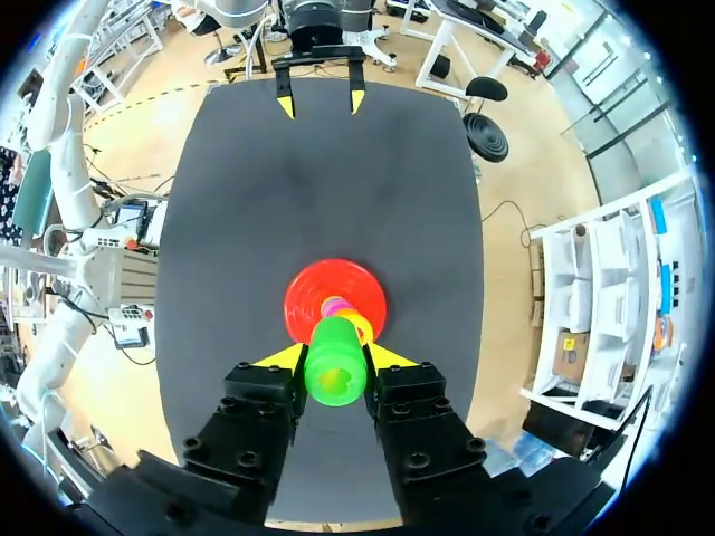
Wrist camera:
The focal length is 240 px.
[request] How far from the camera would you say the spot at (x=527, y=332) is? Spell it out.
[reply] One hundred eighteen centimetres
[request] camera distance: the spot at (x=307, y=74) less than the spot at (x=406, y=344)? (Y/N)
[reply] N
[request] At what distance from the camera does the spot at (x=408, y=353) appear? Spell it out.
[reply] Thirty-nine centimetres
[request] How far is it from the spot at (x=247, y=95) over to the spot at (x=385, y=355)? Spell it out.
[reply] Sixty-three centimetres
[request] Which has the larger depth value, the spot at (x=385, y=355) or the spot at (x=269, y=109)?
[reply] The spot at (x=269, y=109)
[request] If I drew a straight line from the spot at (x=269, y=109) to the spot at (x=307, y=74), how long would it be? Spell it out.
[reply] One hundred thirty-seven centimetres
[request] How far away from the viewer does the spot at (x=247, y=95) sit? Spell it out.
[reply] Forty-five centimetres
